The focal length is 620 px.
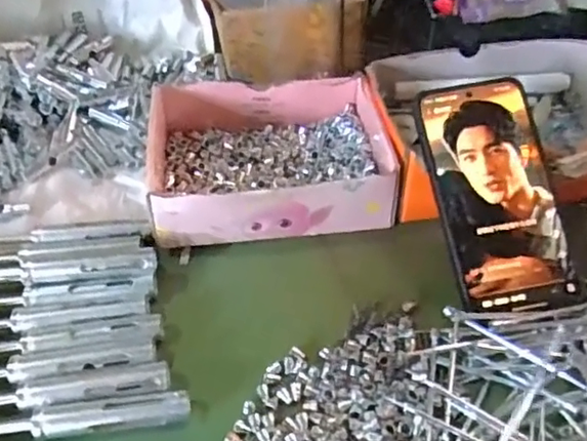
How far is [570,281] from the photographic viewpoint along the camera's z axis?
397mm

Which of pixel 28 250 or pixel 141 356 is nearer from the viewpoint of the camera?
pixel 141 356

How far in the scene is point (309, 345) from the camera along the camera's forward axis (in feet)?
1.291

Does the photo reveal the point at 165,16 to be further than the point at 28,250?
Yes

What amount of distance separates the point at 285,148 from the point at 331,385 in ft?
0.712

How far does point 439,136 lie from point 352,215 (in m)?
0.081

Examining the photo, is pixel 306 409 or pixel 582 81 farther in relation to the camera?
pixel 582 81

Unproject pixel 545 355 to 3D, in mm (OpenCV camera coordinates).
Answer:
(144, 77, 358)

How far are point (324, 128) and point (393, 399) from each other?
0.797 ft

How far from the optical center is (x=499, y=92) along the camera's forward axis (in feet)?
1.384

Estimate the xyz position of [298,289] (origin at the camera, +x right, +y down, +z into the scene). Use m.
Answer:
(0.003, 0.048, 0.425)

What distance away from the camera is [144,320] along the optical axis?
0.395m

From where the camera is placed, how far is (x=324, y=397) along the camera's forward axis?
0.360m

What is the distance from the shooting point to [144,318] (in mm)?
396

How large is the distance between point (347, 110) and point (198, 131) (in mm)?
127

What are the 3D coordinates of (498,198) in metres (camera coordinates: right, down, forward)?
(0.133, -0.014, 0.407)

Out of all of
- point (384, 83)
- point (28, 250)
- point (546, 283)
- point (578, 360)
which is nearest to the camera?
point (578, 360)

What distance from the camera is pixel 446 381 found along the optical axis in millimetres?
363

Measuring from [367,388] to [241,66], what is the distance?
13.18 inches

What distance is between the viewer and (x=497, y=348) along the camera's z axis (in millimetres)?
368

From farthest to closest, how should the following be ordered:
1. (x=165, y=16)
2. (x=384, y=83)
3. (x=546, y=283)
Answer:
1. (x=165, y=16)
2. (x=384, y=83)
3. (x=546, y=283)

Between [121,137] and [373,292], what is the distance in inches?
10.86

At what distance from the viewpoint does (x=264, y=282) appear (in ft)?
1.409
